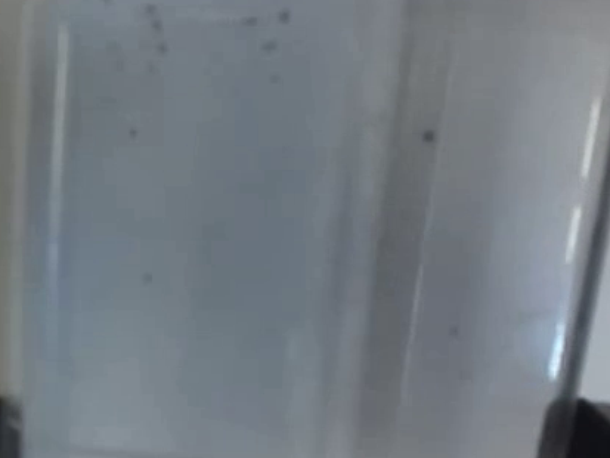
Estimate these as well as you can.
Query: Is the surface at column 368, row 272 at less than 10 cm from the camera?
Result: No.
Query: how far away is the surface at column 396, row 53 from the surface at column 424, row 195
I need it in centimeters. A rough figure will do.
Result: 3 cm.
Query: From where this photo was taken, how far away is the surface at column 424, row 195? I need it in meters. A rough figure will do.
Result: 0.22 m.
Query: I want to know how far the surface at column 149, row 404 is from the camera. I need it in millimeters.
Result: 212 mm.
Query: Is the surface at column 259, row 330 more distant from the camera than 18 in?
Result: No.
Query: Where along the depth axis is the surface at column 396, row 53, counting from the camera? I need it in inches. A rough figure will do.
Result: 8 in.
